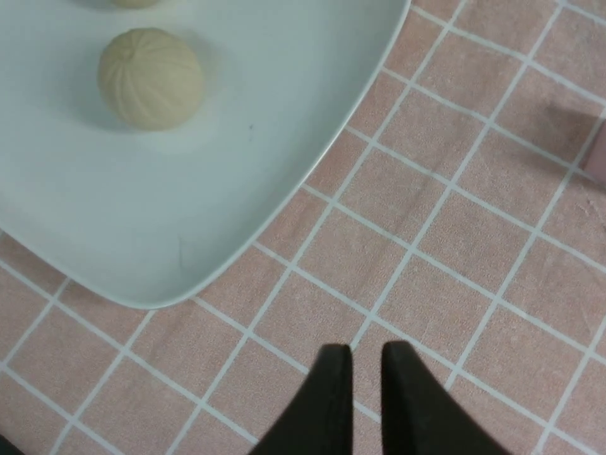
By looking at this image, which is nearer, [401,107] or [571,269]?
[571,269]

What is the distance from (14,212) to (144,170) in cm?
7.0

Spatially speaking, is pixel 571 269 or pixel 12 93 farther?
pixel 12 93

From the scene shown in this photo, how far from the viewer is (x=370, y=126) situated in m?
0.308

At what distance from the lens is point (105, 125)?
322mm

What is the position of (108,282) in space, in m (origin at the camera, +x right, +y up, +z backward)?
(-0.095, -0.027, -0.290)

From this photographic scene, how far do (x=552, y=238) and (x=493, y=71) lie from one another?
0.316 ft

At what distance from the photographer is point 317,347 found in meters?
0.281

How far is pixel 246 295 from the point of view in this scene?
29.3 centimetres

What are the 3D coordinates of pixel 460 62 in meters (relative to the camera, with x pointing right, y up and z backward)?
(0.086, 0.091, -0.312)

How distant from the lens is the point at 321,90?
1.012ft

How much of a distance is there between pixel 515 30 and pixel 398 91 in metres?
0.073

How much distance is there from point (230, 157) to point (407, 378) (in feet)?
0.749

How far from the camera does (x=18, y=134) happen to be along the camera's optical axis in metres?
0.327

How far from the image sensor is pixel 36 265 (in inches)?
12.24

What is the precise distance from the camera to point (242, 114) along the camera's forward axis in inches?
12.33

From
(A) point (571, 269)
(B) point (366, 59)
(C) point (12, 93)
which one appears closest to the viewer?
(A) point (571, 269)

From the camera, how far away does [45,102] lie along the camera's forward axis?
330mm

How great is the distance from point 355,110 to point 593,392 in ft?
0.604

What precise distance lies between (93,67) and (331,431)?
301 millimetres

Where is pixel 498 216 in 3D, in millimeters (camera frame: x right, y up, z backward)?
(100, 6, -287)

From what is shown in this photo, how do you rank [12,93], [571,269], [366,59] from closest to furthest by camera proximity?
[571,269] < [366,59] < [12,93]

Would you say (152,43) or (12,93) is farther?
(12,93)
